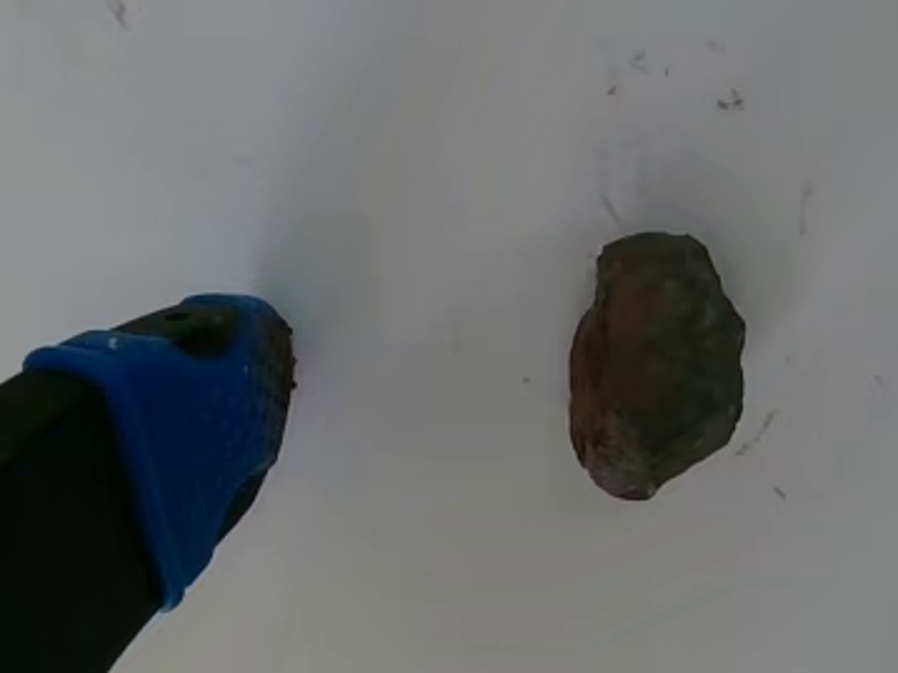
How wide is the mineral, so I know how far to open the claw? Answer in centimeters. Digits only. 1.9
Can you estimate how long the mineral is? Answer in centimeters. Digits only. 2.8
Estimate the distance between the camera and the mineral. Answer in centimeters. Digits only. 10.3
